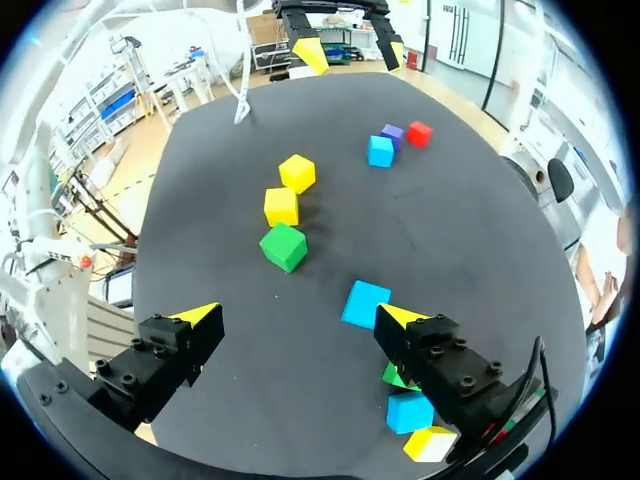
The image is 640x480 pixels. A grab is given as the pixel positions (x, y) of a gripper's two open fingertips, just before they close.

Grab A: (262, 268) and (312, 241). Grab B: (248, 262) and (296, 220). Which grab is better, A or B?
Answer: A

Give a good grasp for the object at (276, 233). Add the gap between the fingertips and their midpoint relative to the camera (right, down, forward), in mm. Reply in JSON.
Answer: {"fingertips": [[258, 276], [310, 227]], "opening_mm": 71, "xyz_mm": [-19, 18, 202]}

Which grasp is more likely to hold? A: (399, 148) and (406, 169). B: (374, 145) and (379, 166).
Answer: B

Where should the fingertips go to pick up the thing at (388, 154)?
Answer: [[359, 153], [396, 158]]

